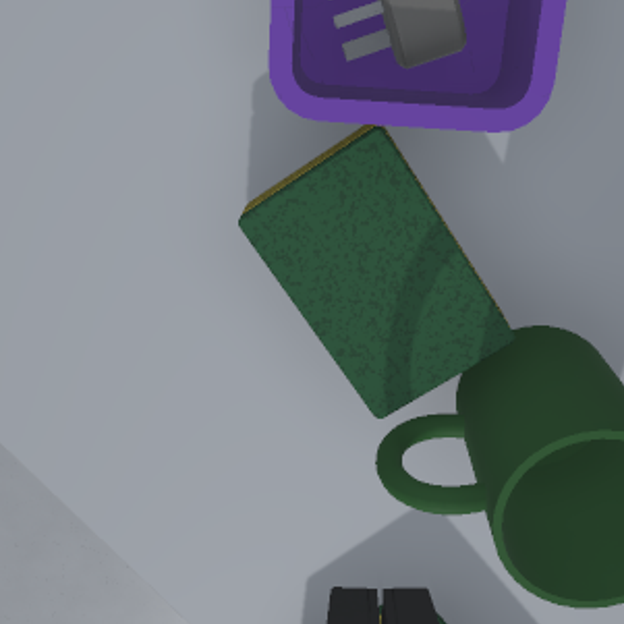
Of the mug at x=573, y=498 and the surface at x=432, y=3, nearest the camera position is the surface at x=432, y=3.
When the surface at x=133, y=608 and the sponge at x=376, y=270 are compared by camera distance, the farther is the surface at x=133, y=608.
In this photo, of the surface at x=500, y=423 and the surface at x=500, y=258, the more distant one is the surface at x=500, y=258.
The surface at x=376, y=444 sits 14.9 inches from the camera.
